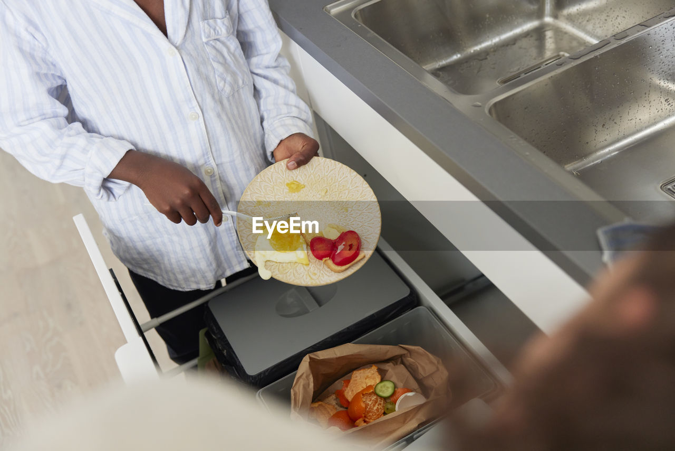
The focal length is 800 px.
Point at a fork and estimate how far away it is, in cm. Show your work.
Location: (251, 217)
Opposite edges: (223, 214), (296, 216)
Size in the image = √((296 − 223)² + (216 − 214)²) = 73 px
Real size ≈ 11.9 cm
Distance from the camera = focal length × real size ÷ size in the image = 800 × 11.9 ÷ 73 = 130.4 cm
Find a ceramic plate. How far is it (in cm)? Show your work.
Location: (312, 204)
Opposite edges: (239, 207), (381, 216)
Size in the image = √((381 − 239)² + (216 − 207)²) = 142 px
Real size ≈ 23.8 cm
Distance from the camera = focal length × real size ÷ size in the image = 800 × 23.8 ÷ 142 = 134.1 cm
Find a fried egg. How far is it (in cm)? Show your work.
Location: (279, 251)
Opposite edges: (254, 257), (306, 245)
Size in the image = √((306 − 254)² + (257 − 245)²) = 53 px
Real size ≈ 8.3 cm
Distance from the camera = focal length × real size ÷ size in the image = 800 × 8.3 ÷ 53 = 125.3 cm
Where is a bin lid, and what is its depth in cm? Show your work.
Location: (301, 313)
Opposite edges: (224, 333), (404, 284)
Size in the image = √((404 − 224)² + (333 − 284)²) = 187 px
Real size ≈ 30.3 cm
Distance from the camera = focal length × real size ÷ size in the image = 800 × 30.3 ÷ 187 = 129.6 cm
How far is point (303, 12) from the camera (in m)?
1.444
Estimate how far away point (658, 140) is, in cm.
131.4
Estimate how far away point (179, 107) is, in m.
1.261
